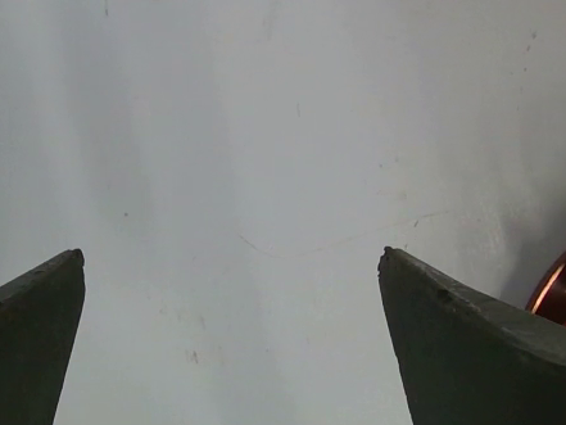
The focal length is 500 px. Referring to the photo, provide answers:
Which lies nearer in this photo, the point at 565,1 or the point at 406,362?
the point at 406,362

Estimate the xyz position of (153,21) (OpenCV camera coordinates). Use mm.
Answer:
(-105, -156, 391)

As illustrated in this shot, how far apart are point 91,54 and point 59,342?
1.082ft

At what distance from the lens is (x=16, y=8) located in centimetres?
39.1

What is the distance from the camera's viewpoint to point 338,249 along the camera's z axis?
1.308 feet

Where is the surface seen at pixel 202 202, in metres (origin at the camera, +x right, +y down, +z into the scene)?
(-0.066, -0.009, 0.398)

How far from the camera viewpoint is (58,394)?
0.12 metres

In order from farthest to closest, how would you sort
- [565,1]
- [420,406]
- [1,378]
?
[565,1], [420,406], [1,378]

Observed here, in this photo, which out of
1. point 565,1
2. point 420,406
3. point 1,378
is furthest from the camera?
point 565,1

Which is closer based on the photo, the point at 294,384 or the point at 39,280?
the point at 39,280

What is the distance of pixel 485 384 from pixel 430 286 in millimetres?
28

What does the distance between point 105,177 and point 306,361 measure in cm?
21.9

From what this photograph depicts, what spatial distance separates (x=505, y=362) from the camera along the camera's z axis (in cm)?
8.4

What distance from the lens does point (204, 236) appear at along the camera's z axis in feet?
1.31

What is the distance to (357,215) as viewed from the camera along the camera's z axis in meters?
0.40

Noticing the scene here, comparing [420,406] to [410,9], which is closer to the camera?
[420,406]

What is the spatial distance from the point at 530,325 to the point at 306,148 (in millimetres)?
312

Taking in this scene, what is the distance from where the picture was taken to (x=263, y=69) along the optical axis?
393mm

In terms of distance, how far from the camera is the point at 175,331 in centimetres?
40.3

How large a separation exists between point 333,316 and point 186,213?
0.465 feet

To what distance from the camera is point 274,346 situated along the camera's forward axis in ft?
1.32

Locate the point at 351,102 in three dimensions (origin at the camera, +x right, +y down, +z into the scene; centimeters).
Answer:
(5.2, -8.7, 39.4)

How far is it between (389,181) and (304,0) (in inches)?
6.16
